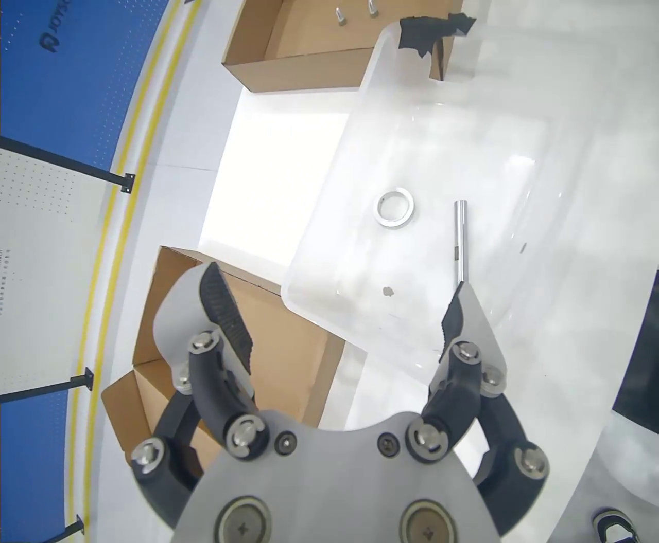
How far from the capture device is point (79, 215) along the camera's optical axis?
1393 mm

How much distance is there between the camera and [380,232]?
0.309 metres

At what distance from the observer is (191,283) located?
103mm

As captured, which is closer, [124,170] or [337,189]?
[337,189]

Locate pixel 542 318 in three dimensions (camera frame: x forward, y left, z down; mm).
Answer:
(237, -217, 47)

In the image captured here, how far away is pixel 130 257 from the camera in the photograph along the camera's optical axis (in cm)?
157.4

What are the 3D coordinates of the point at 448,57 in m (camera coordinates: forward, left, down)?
(0.280, -0.147, -0.261)

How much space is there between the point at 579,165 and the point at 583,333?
0.167 m

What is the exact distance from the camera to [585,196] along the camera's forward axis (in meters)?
0.224

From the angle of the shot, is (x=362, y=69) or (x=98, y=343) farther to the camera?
(x=98, y=343)

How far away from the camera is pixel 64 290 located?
140.3cm

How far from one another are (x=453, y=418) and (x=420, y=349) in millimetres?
225

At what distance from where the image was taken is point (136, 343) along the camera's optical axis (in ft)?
1.354

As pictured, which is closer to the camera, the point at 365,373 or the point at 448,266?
the point at 448,266

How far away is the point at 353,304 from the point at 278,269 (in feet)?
0.410

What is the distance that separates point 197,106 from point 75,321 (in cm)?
154.6

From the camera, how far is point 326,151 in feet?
1.137

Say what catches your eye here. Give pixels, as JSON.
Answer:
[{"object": "ring", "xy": [393, 207]}]
